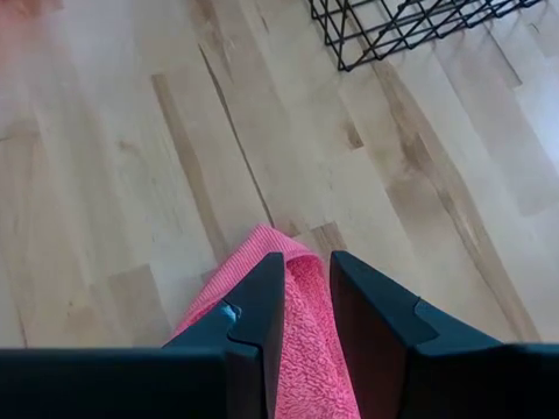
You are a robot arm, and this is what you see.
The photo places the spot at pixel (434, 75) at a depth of 30.4 cm.
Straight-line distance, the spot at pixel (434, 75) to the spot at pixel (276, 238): 18.9 cm.
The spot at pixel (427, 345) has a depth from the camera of 5.8 cm.
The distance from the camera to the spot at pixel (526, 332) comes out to 26.4 cm.
